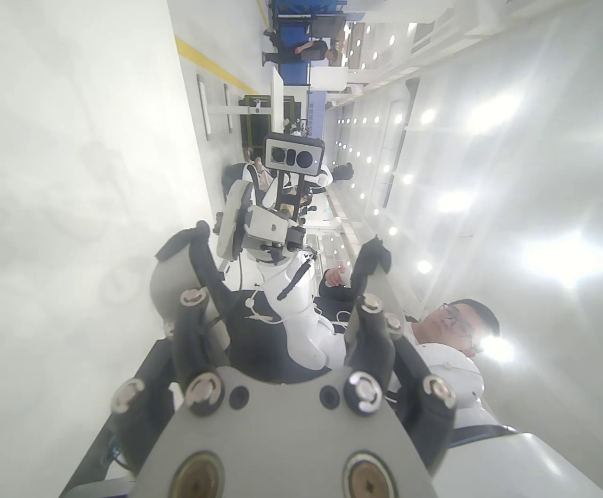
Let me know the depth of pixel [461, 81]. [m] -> 3.79m
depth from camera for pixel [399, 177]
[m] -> 5.21m
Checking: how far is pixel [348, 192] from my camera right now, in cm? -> 655cm
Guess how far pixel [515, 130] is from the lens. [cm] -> 309cm
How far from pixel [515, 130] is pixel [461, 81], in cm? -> 146cm
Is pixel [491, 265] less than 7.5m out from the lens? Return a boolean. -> true
